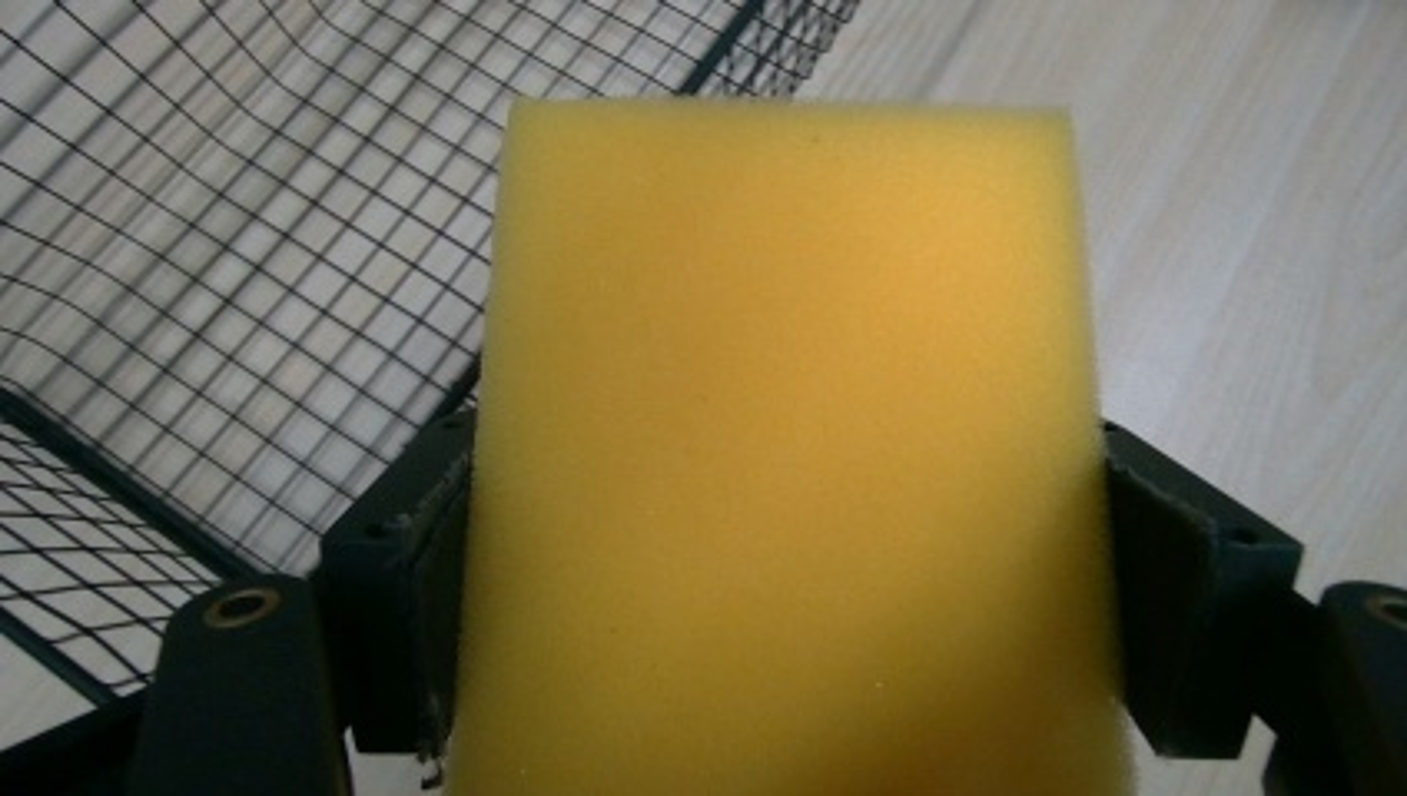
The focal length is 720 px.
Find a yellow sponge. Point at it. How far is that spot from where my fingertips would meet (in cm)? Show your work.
Where the fingertips would meet: at (765, 446), depth ≈ 11.4 cm
Yellow sponge: at (788, 585), depth ≈ 7.1 cm
Forward = object depth − fingertip depth = 7.1 − 11.4 = -4.3 cm
Right of the fingertips ≈ -0.1 cm
Down from the fingertips ≈ 1.1 cm
Distance = √(forward² + right² + down²) = √((-4.3)² + (-0.1)² + 1.1²) = 4.4 cm
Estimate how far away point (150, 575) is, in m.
0.198
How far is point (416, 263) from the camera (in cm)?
21.7
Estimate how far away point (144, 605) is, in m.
0.196
